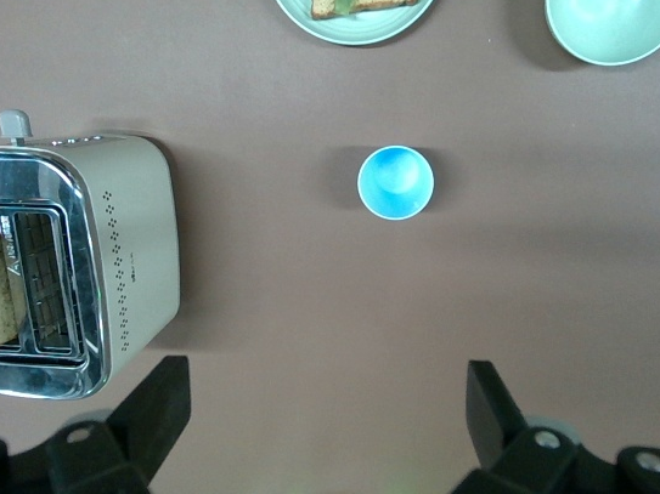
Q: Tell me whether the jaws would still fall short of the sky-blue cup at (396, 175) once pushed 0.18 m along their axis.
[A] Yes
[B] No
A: A
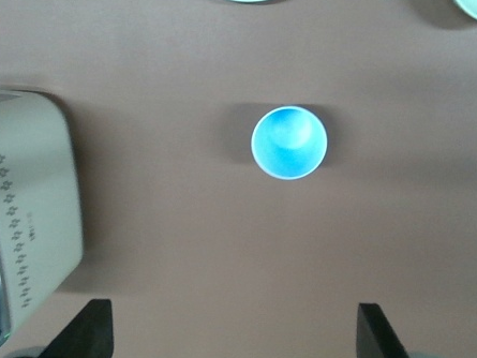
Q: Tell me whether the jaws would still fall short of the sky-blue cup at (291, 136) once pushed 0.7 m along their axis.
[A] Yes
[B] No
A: B
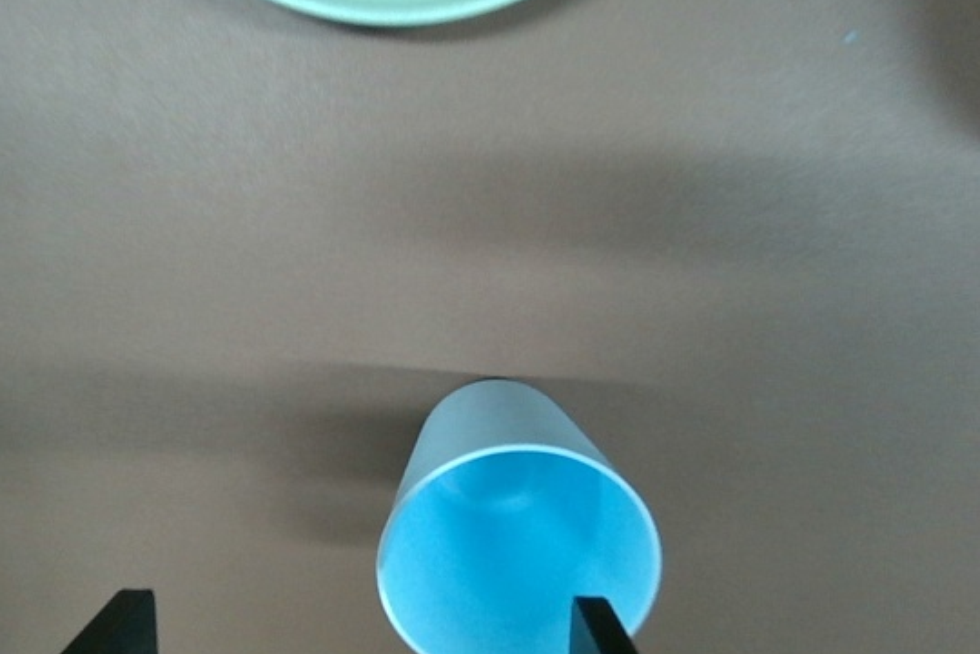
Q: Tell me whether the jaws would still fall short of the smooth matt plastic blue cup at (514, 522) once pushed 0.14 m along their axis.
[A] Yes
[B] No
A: B
